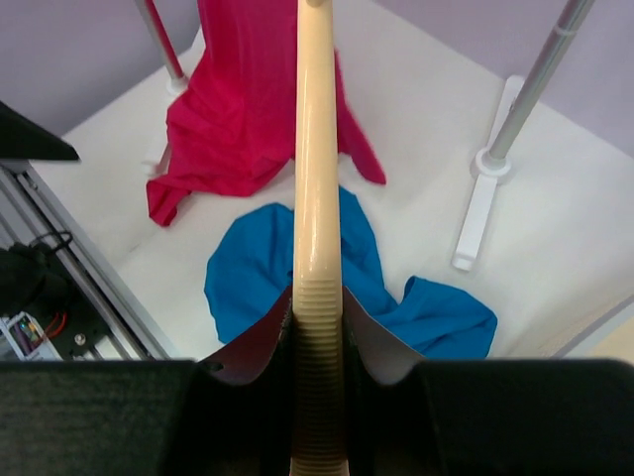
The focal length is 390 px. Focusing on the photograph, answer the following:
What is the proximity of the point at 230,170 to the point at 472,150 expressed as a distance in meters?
0.39

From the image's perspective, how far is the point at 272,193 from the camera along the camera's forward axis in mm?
621

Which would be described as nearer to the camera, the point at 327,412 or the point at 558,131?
the point at 327,412

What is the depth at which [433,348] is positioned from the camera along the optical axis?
47.4 centimetres

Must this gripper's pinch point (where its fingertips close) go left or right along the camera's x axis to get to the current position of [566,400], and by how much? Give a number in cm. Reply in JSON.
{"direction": "right", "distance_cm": 2.2}

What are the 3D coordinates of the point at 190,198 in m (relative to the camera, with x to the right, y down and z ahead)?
(-0.211, -0.070, 0.628)

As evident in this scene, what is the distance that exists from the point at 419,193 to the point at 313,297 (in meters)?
0.53

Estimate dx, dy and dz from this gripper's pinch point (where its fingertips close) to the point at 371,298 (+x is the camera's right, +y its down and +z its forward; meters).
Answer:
(0.070, 0.057, 0.372)

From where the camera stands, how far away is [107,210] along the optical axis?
629mm

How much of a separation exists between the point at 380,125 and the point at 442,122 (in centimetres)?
10.4

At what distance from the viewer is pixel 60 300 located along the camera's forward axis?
1.793 ft

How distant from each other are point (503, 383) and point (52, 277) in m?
0.63

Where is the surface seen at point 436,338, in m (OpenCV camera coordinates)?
(0.142, 0.118, 0.475)

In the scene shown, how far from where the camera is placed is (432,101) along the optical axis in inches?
26.54

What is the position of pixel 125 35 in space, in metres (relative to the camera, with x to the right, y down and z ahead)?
(-0.353, -0.373, 0.692)

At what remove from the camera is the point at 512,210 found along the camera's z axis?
58.5cm

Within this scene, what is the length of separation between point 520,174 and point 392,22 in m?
0.40

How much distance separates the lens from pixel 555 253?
1.823 ft

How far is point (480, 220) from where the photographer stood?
56.1cm

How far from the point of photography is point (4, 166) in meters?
0.69

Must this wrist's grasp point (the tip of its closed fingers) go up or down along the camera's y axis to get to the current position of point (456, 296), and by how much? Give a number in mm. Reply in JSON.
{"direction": "down", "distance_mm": 49}

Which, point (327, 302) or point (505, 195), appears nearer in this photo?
point (327, 302)

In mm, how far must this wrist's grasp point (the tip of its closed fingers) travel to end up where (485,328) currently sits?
396

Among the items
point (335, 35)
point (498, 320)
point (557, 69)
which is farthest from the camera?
point (335, 35)

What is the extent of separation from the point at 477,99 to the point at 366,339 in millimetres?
690

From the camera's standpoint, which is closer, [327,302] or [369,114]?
[327,302]

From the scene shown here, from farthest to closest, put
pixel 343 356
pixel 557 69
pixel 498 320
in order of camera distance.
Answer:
pixel 557 69 → pixel 498 320 → pixel 343 356
